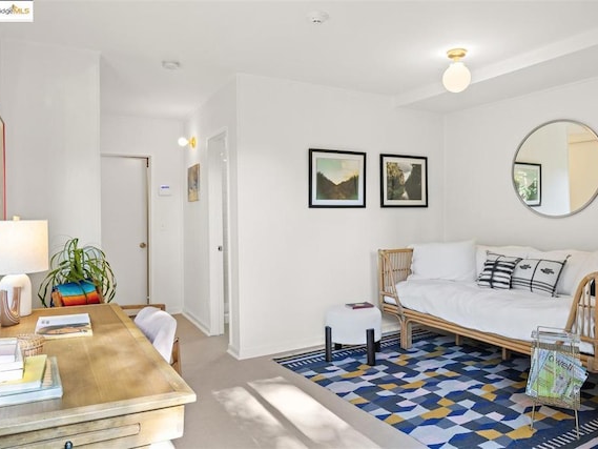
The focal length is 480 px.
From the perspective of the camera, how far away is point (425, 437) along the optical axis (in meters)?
2.62

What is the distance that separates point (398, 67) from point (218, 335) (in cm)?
311

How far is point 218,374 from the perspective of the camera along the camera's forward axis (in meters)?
3.72

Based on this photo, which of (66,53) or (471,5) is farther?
(66,53)

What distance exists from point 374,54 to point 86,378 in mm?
3070

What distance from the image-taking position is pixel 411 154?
514 centimetres

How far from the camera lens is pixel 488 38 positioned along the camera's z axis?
10.9ft

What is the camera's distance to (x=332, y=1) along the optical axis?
275 centimetres

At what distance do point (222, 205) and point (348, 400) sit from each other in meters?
2.61

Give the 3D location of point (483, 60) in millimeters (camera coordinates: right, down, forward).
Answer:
(1480, -1312, 3792)

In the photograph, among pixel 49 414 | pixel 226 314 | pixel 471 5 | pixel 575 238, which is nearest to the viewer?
pixel 49 414

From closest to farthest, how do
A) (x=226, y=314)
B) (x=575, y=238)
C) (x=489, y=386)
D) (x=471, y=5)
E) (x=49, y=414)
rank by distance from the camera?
1. (x=49, y=414)
2. (x=471, y=5)
3. (x=489, y=386)
4. (x=575, y=238)
5. (x=226, y=314)

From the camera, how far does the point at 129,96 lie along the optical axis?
15.9ft

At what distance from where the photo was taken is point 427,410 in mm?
2975

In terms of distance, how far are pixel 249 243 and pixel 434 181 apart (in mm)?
2380

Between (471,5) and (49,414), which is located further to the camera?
(471,5)

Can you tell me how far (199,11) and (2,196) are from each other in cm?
173

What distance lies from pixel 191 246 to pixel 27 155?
8.34ft

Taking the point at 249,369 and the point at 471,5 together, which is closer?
the point at 471,5

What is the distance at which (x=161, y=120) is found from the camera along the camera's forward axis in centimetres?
595

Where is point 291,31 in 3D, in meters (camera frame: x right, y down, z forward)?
(-0.05, -1.29, 3.18)

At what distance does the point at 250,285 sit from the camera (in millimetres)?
4180

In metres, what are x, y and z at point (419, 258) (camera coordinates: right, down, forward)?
(1.19, 0.33, 4.67)
